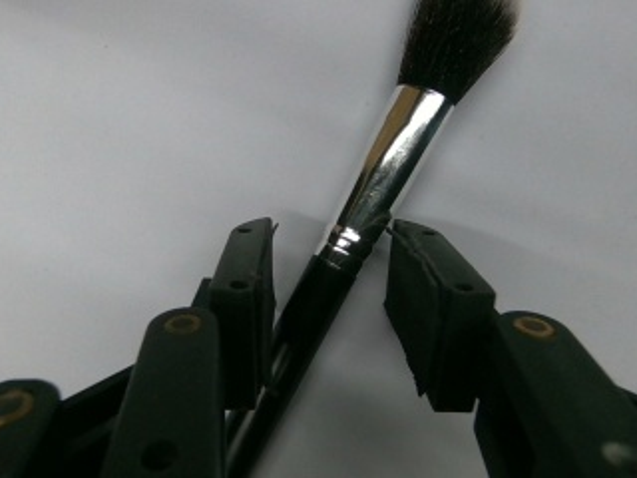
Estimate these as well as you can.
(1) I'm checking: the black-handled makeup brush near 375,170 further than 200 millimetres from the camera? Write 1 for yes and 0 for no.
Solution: 0
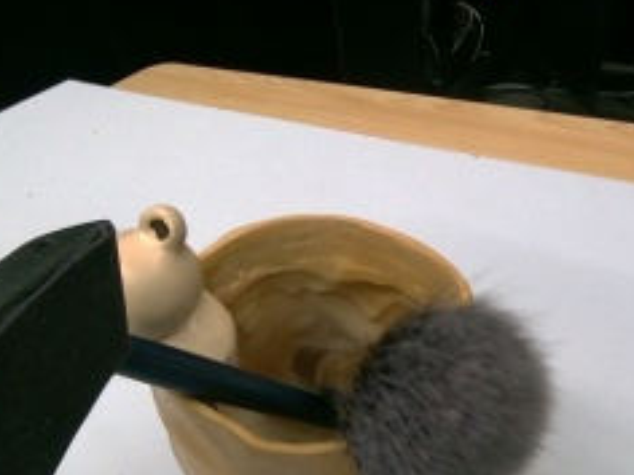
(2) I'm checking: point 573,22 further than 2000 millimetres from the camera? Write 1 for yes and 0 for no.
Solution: 0
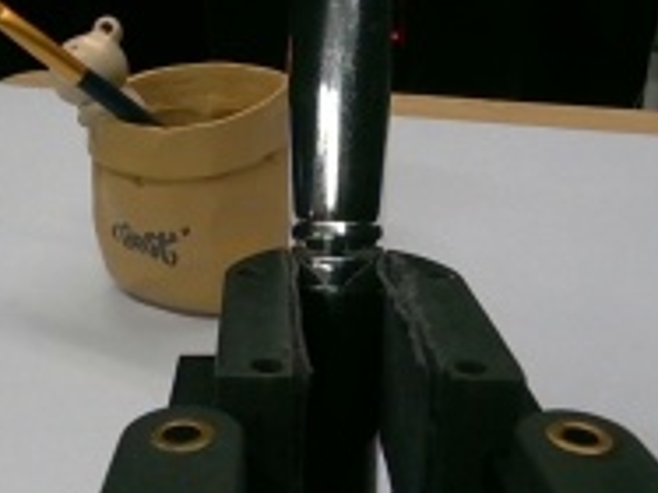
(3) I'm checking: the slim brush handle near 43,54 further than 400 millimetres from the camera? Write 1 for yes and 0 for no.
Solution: 0
